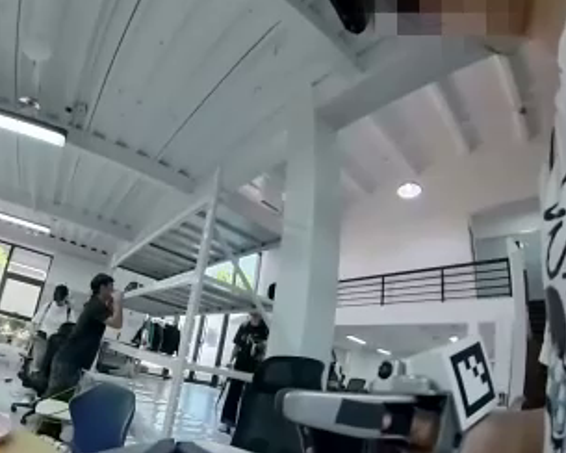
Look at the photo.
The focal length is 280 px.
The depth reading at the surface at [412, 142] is 5.79 meters.
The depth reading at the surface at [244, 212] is 1.61 meters.
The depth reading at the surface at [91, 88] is 1.93 meters.
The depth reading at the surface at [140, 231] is 4.31 meters.
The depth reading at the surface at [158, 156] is 2.77 meters.
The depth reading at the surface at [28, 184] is 2.99 meters.
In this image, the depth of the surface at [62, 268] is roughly 4.24 meters.
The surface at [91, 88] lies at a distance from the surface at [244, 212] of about 1.70 meters.
